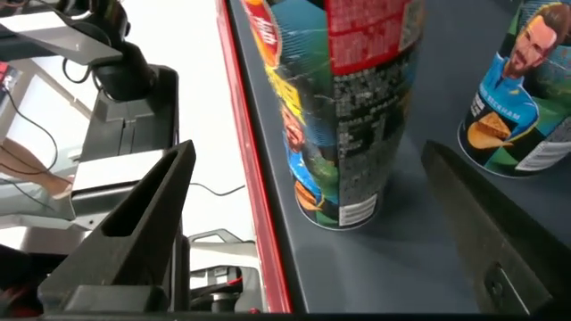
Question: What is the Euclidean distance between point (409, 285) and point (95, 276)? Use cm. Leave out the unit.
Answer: 19.0

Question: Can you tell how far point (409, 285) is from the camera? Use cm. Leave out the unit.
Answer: 19.6

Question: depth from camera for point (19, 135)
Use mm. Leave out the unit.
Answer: 1727

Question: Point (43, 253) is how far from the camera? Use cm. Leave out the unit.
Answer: 35.8

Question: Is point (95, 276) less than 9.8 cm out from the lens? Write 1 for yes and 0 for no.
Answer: 1

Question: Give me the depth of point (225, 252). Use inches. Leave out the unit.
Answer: 38.4

